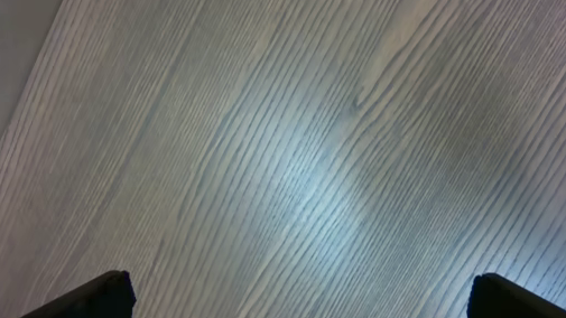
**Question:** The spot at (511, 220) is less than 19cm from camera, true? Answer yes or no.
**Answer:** No.

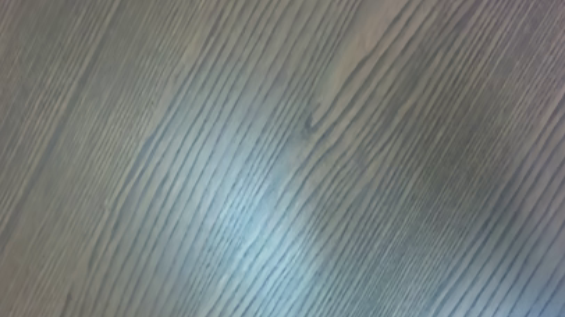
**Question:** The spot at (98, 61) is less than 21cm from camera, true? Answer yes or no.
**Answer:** No.

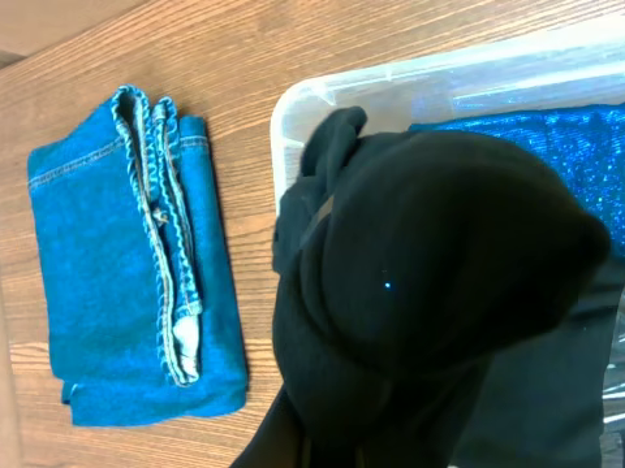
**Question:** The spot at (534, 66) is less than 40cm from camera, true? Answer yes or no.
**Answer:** Yes.

